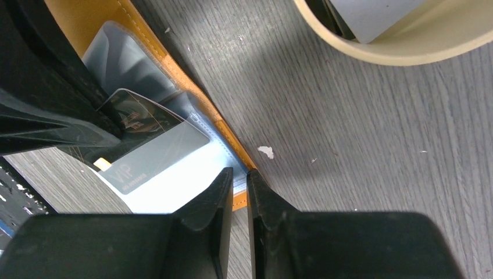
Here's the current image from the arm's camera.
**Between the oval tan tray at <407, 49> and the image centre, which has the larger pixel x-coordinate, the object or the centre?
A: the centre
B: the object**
B

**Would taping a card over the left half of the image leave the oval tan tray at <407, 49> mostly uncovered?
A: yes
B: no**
A

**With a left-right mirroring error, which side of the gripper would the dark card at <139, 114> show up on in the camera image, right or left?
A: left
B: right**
B

